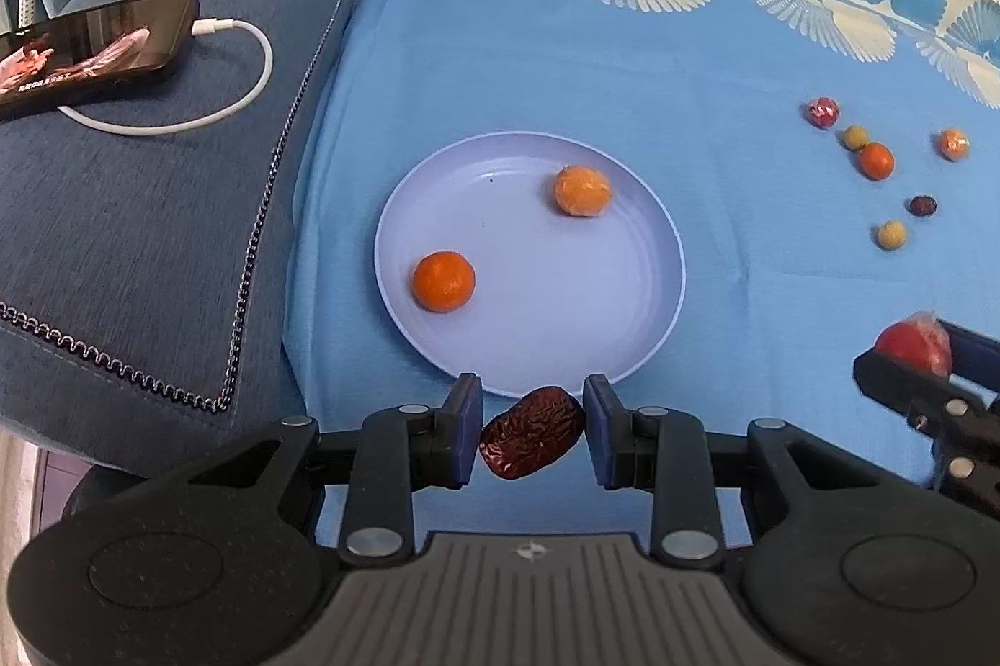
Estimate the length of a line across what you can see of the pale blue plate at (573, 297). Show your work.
Actual span ≈ 19.8 cm
Opposite edges: (375, 269), (683, 258)
Span in pixels = √((683 − 375)² + (269 − 258)²) = 308 px
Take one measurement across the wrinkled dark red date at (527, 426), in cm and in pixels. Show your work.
Actual span ≈ 1.9 cm
Opposite edges: (513, 406), (553, 462)
Span in pixels = √((553 − 513)² + (462 − 406)²) = 69 px
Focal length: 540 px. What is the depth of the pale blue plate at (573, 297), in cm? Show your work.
Distance = focal length × actual span ÷ span in pixels = 540 × 19.8 ÷ 308 = 34.7 cm
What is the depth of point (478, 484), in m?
0.28
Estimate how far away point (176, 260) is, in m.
0.21
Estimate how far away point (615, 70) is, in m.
0.48
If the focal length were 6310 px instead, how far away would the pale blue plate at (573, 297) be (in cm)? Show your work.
Distance = focal length × actual span ÷ span in pixels = 6310 × 19.8 ÷ 308 = 405.6 cm
